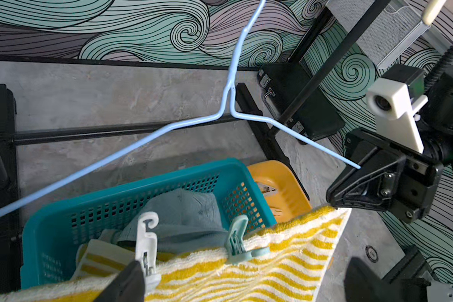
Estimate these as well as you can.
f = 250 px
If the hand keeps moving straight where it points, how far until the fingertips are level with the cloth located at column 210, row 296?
85 millimetres
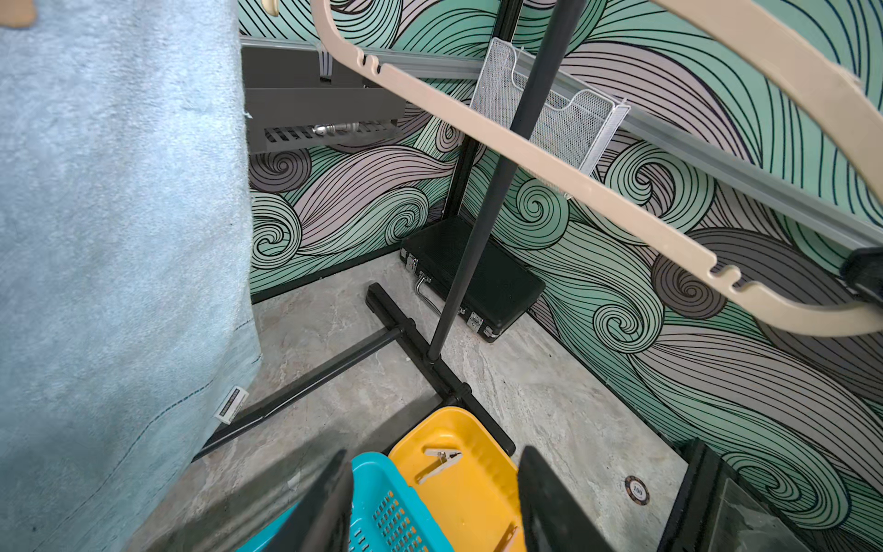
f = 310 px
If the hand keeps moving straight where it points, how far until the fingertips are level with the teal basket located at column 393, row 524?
145 millimetres
